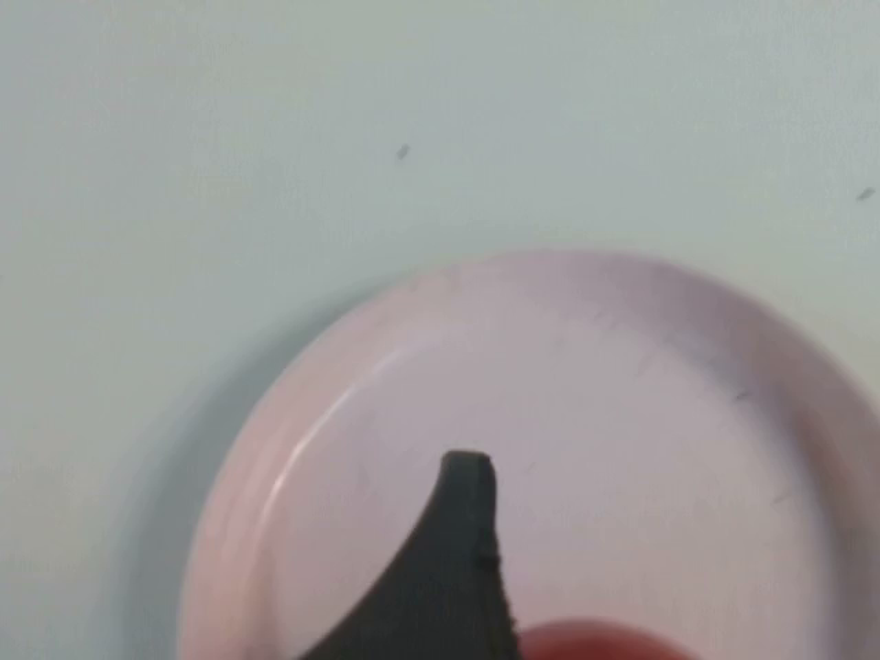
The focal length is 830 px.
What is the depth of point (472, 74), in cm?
32.0
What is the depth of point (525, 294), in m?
0.264
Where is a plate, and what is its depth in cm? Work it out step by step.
Position in the image: (619, 414)
Endpoints: (528, 252), (528, 627)
Span in the image = 627 - 252 = 375 px
Actual span: about 11.2 cm
Depth = focal length * actual span / span in the image = 830 * 11.2 / 375 = 24.8 cm
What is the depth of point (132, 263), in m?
0.291
